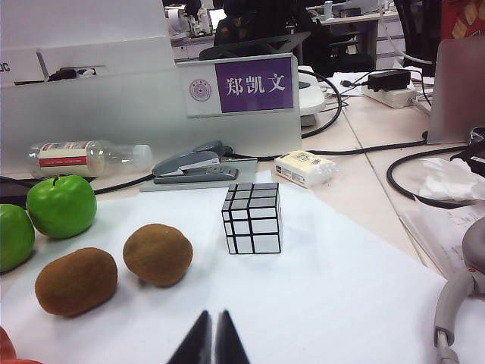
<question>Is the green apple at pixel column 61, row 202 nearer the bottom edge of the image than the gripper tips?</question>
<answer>No.</answer>
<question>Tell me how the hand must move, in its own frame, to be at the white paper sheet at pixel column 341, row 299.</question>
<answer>Move the gripper 3.5 inches right, 6.5 inches down and 5.7 inches forward.</answer>
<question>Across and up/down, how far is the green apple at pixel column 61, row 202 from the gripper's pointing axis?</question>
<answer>The sideways and vertical offset from the gripper's axis to the green apple at pixel column 61, row 202 is 8.7 inches left and 6.3 inches down.</answer>
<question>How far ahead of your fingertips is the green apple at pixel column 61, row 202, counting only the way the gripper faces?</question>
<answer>10.9 inches or so.</answer>
